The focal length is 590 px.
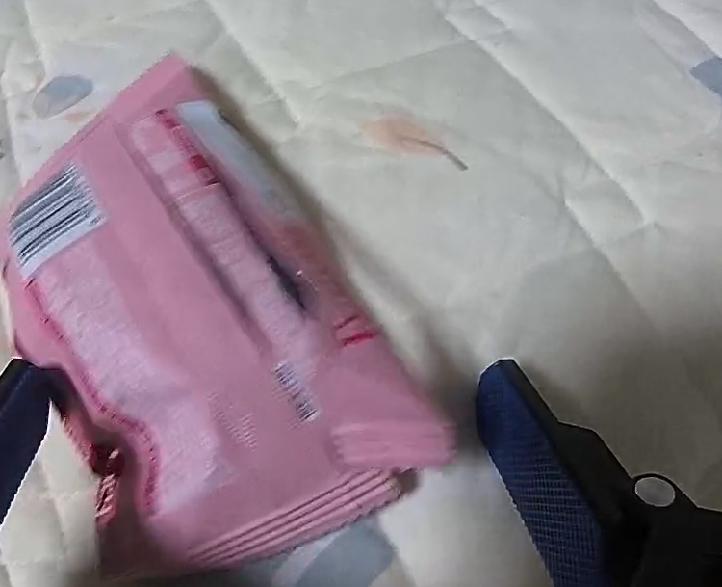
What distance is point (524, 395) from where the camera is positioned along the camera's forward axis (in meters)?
0.105

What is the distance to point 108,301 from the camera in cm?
10.7

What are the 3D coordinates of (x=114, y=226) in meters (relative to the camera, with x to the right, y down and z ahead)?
(-0.051, -0.013, 0.116)

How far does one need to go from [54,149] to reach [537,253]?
0.138 meters

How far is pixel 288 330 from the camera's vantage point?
10.4 centimetres

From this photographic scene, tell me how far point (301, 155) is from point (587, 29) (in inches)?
4.10

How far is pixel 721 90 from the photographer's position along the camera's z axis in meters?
0.157

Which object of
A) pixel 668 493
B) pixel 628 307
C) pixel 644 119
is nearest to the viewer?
pixel 668 493

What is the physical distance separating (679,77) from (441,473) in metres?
0.138

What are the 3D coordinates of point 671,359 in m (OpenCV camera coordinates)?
(0.072, 0.017, 0.123)

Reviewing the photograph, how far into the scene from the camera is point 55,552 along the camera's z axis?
10.8 cm

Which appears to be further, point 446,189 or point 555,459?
point 446,189

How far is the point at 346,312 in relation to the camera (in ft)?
0.365

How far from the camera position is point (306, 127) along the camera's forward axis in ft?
0.511

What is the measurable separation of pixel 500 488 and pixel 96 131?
12.3cm

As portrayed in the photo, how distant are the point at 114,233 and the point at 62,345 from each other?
0.085 feet

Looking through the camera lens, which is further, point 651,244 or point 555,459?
point 651,244

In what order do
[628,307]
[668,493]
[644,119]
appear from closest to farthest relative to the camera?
[668,493], [628,307], [644,119]

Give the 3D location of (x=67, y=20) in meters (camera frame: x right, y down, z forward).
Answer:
(-0.108, -0.101, 0.185)

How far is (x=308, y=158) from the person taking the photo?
0.151 m

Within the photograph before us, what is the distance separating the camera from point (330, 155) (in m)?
0.151

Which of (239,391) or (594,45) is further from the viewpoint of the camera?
(594,45)

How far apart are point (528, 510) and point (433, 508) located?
0.023 meters
